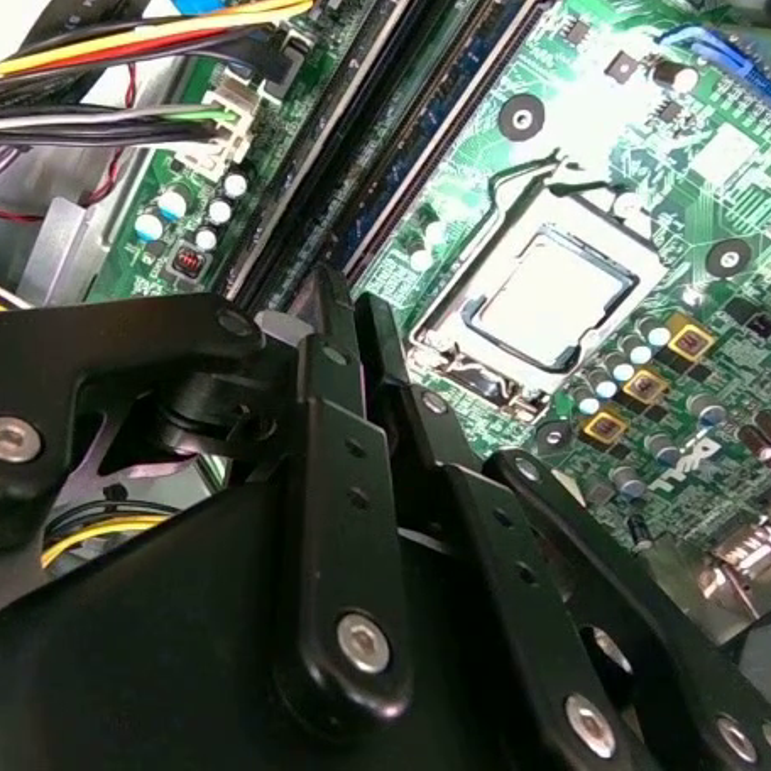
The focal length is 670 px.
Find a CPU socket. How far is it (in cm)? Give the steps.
Location: (550, 276)
Opposite edges: (486, 398), (603, 184)
Span in the image = √((603 − 486)² + (398 − 184)²) = 244 px
True span ≈ 7.2 cm
Distance from the camera = focal length × true span / span in the image = 670 × 7.2 / 244 = 19.8 cm
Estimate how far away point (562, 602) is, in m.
0.084
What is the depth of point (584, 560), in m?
0.106
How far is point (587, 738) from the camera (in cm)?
6.4
